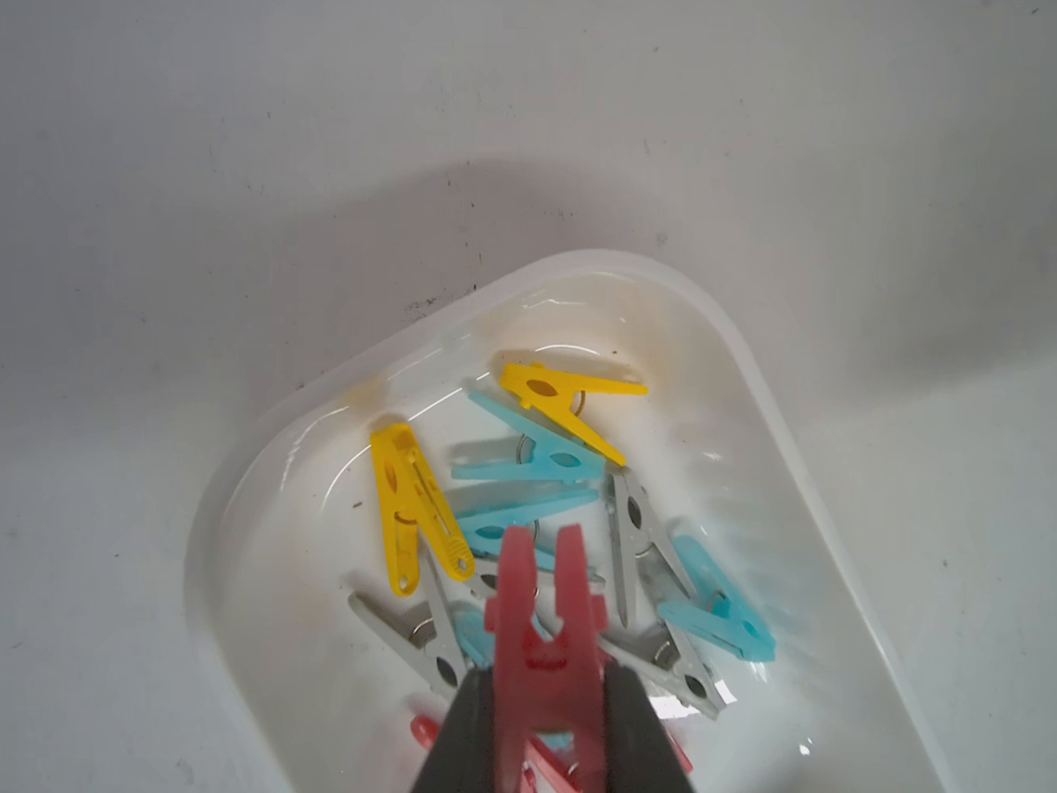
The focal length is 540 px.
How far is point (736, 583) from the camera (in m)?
0.213
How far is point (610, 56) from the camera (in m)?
0.224
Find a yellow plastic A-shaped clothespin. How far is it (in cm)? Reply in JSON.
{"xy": [416, 510], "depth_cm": 19.3}
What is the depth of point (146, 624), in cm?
18.6
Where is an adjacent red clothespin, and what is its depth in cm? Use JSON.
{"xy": [549, 690], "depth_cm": 7.9}
